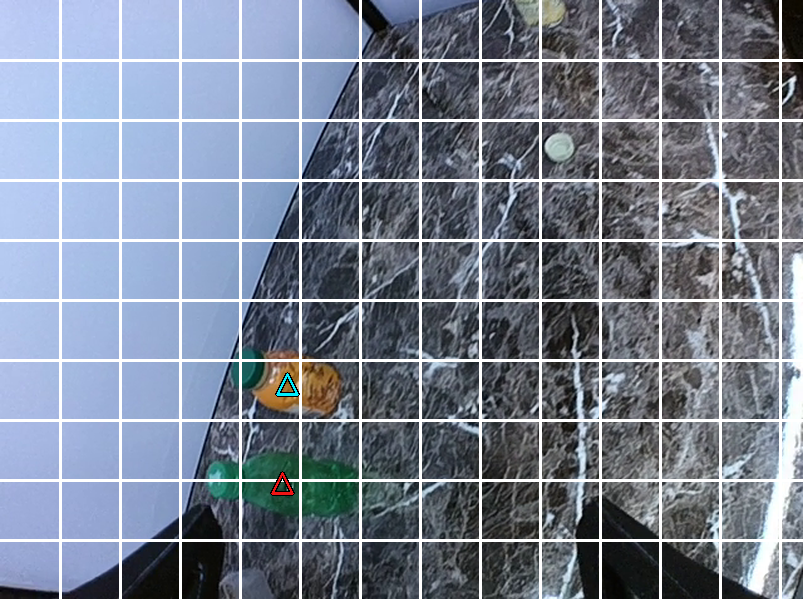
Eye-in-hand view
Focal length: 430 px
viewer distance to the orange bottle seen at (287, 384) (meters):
0.412
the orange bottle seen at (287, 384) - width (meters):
0.063
